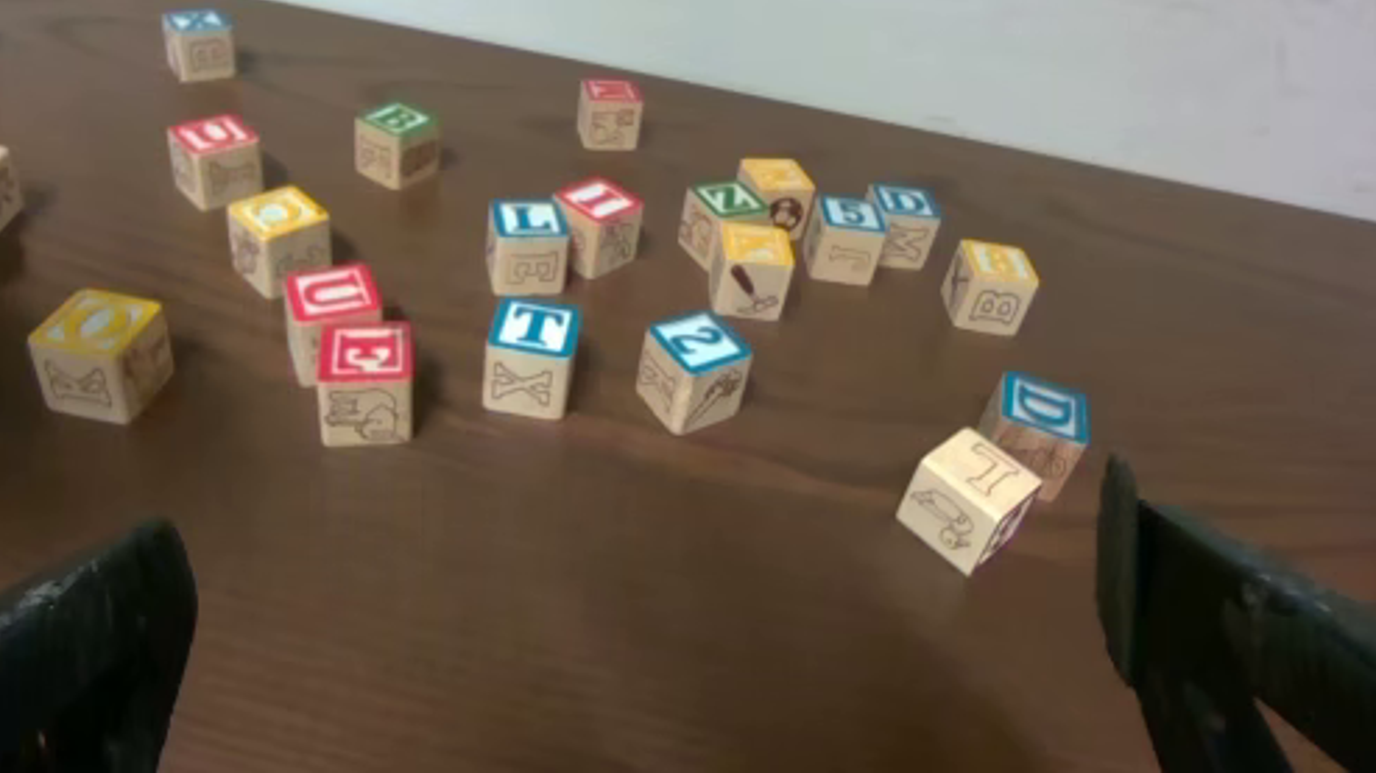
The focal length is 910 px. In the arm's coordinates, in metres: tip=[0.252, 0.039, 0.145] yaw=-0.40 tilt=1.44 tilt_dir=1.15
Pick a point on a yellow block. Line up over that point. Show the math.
Yellow block: at (96, 325)
Spot straight below the gripper: below the image
Gap right in the image ≈ -0.164 m
Gap up in the image ≈ 0.174 m
Image right, in the arm's axes = (cos(yaw), sin(yaw)) = (cos(-0.40), sin(-0.40)) = (0.921, -0.389)
Image up, in the arm's axes = (-sin(yaw), cos(yaw)) = (0.389, 0.921)
Move = gap right · image right + gap up · image up = -0.164 · (0.921, -0.389) + 0.174 · (0.389, 0.921) = (-0.083, 0.224) m
New position = tip + move = (0.252, 0.039) + (-0.083, 0.224) = (0.169, 0.263) m
Length of the move = √((-0.083)² + 0.224²) = 0.239 m
Lined up to begin with (within 0.02 m)? 0.239 ≥ 0.02, so no
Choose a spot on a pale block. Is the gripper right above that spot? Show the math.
Pale block: at (528, 350)
Spot straight below the gripper: below the image
Gap right in the image ≈ -0.024 m
Gap up in the image ≈ 0.186 m
Image right, in the arm's axes = (cos(yaw), sin(yaw)) = (cos(-0.40), sin(-0.40)) = (0.921, -0.389)
Image up, in the arm's axes = (-sin(yaw), cos(yaw)) = (0.389, 0.921)
Move = gap right · image right + gap up · image up = -0.024 · (0.921, -0.389) + 0.186 · (0.389, 0.921) = (0.050, 0.181) m
New position = tip + move = (0.252, 0.039) + (0.050, 0.181) = (0.302, 0.220) m
Length of the move = √(0.050² + 0.181²) = 0.188 m
Lined up (within 0.02 m)? 0.188 ≥ 0.02, so no
